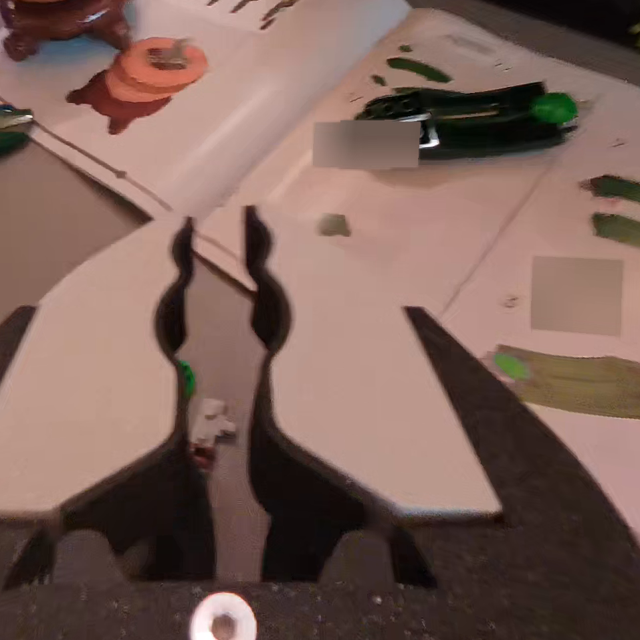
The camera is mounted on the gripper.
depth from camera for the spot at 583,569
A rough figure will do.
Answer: Approx. 7 centimeters.
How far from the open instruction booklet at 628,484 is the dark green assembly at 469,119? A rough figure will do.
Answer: Approx. 14 centimeters.
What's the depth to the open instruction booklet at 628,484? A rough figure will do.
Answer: Approx. 19 centimeters.
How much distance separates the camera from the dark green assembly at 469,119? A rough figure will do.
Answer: Approx. 23 centimeters.
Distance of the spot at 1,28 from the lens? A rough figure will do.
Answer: Approx. 28 centimeters.
